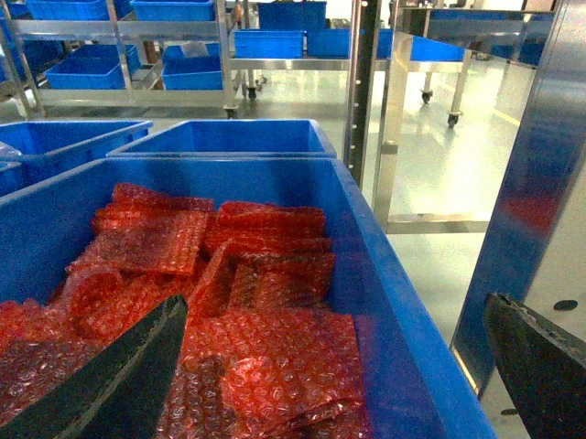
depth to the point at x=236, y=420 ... 21 centimetres
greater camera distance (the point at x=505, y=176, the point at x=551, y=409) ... The point at x=505, y=176
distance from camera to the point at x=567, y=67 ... 16 centimetres
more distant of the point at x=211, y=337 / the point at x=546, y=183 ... The point at x=211, y=337
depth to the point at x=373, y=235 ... 27 centimetres
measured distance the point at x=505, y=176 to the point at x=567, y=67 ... 7 centimetres
